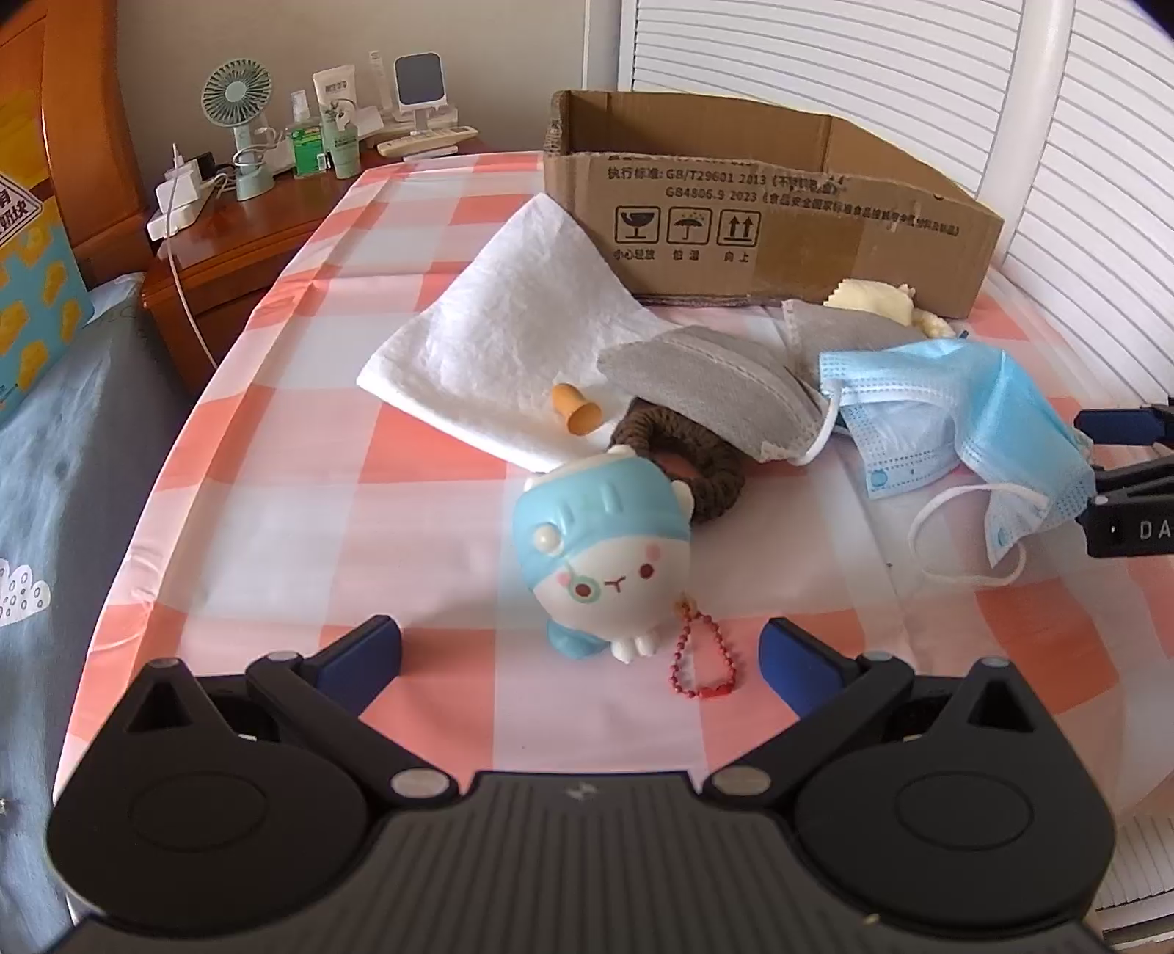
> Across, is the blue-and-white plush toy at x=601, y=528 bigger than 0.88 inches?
Yes
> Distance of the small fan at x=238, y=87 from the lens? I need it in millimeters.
458
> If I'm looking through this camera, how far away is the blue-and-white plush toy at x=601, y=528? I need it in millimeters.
126
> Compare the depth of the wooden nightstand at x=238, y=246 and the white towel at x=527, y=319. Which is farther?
wooden nightstand
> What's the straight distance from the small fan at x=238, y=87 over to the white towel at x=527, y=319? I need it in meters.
0.669
